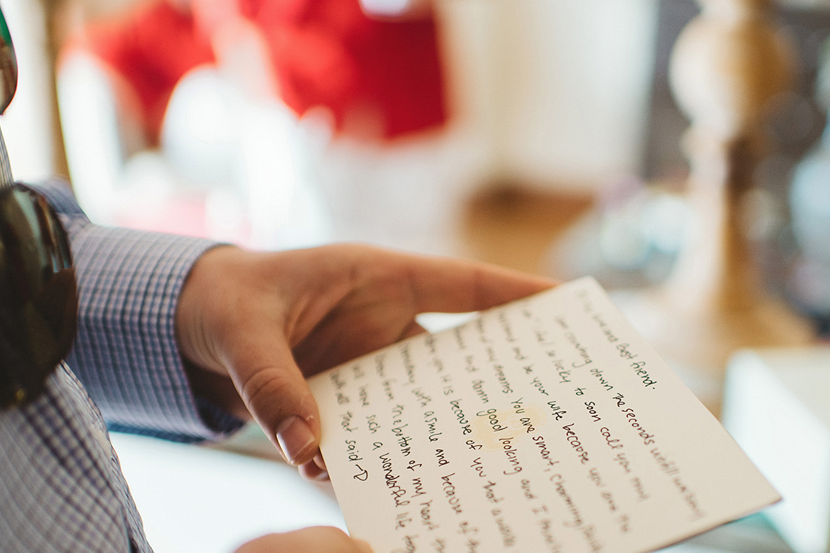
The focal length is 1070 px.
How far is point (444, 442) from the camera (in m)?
0.368
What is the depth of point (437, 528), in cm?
33.8
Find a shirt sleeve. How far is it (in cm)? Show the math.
Pixel: (133, 325)
Opposite edges: (58, 182), (178, 440)
Size in the image = √((178 - 58)² + (440 - 182)²) = 285 px
Actual size ≈ 11.2 cm
Distance = focal length · actual size / size in the image = 1070 · 11.2 / 285 = 42.0 cm
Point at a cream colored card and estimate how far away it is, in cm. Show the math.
Pixel: (525, 446)
Opposite edges: (322, 438), (756, 469)
Size in the image = √((756 - 322)² + (469 - 438)²) = 435 px
Actual size ≈ 14.6 cm
Distance = focal length · actual size / size in the image = 1070 · 14.6 / 435 = 35.9 cm
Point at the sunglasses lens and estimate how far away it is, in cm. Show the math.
Pixel: (41, 275)
Opposite edges: (22, 184), (38, 390)
Size in the image = √((38 - 22)² + (390 - 184)²) = 207 px
Actual size ≈ 6.1 cm
Distance = focal length · actual size / size in the image = 1070 · 6.1 / 207 = 31.5 cm
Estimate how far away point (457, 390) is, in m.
0.390
